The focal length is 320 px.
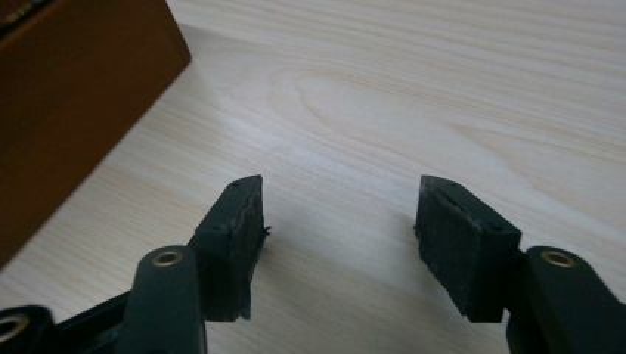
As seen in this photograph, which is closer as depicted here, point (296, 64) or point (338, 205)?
point (338, 205)

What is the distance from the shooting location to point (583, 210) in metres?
0.108

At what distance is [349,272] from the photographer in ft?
0.335

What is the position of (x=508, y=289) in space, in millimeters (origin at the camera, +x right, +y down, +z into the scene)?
(41, 24, 66)

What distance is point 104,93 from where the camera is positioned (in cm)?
12.1

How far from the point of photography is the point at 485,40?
0.497 ft

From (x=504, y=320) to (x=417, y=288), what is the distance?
0.024 metres

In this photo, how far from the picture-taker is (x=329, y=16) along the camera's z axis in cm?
16.7

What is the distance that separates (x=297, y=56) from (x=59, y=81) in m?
0.094

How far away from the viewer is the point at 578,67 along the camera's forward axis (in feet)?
0.459

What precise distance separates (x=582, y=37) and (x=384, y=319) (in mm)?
159

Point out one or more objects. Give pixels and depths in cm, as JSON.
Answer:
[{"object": "box", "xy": [67, 111], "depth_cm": 11.1}]

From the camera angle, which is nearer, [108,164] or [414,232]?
[414,232]

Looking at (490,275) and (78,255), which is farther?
(78,255)

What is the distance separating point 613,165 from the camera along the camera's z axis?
115 millimetres

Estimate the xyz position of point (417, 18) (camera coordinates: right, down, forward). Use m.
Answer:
(0.053, -0.080, 0.162)

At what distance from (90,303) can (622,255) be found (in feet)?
0.555

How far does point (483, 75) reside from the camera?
0.461 ft
